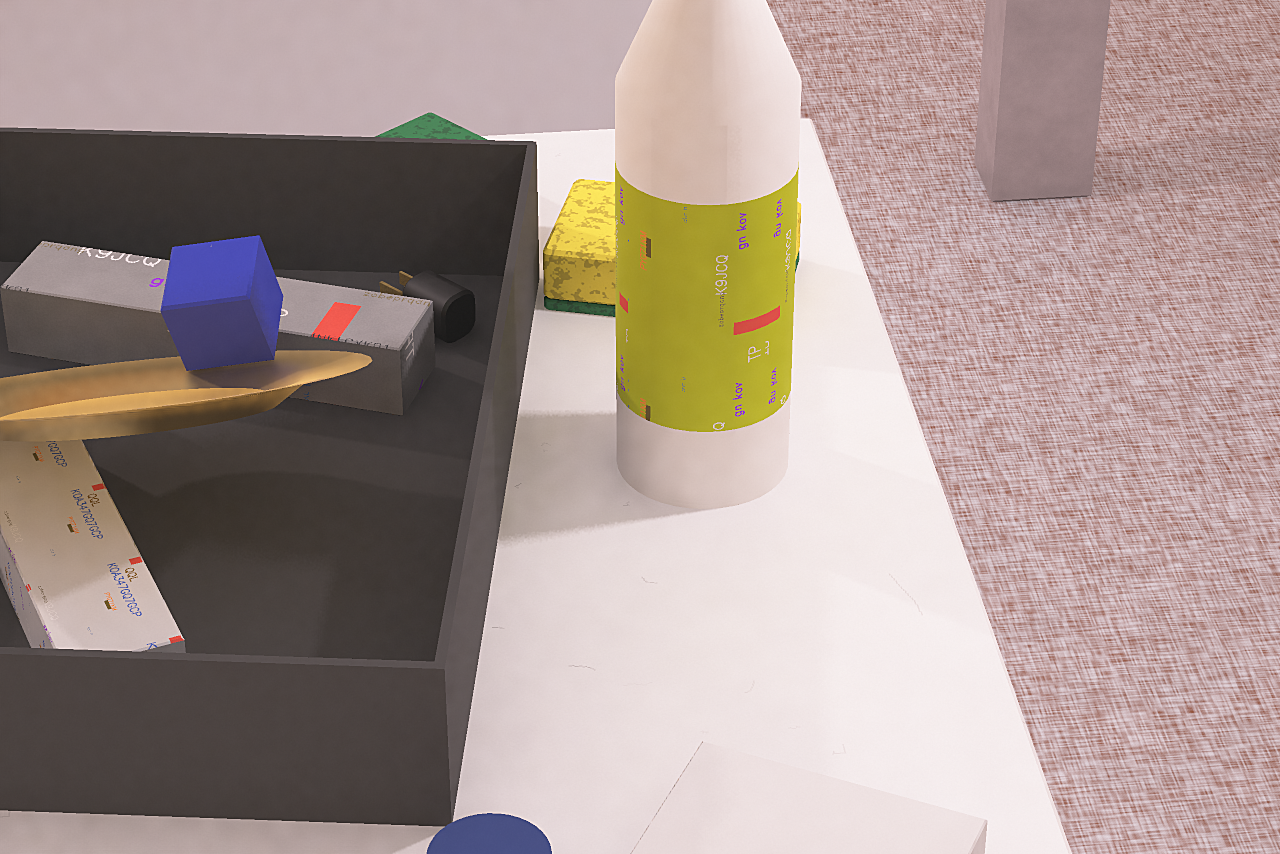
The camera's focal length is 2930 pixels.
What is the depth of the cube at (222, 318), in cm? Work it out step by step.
Actual size ≈ 5.4 cm
Endpoints: (213, 241), (229, 365)
Size in pixels = √((229 - 213)² + (365 - 241)²) = 125 px
Depth = focal length × actual size / size in pixels = 2930 × 5.4 / 125 = 126.6 cm
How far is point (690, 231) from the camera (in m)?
1.19
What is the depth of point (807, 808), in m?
1.07
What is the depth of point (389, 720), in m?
1.07
